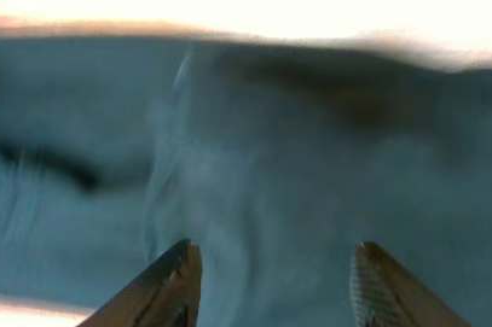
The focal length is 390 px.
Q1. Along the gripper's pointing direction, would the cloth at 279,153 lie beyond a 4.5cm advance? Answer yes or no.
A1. Yes

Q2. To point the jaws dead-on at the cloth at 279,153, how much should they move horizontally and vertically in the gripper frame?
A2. Right by 0.2cm; down by 2.4cm

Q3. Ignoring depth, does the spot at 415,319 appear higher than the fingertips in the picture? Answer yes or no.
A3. No

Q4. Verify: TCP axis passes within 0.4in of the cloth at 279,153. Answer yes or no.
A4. No

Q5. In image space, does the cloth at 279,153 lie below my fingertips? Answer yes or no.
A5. No

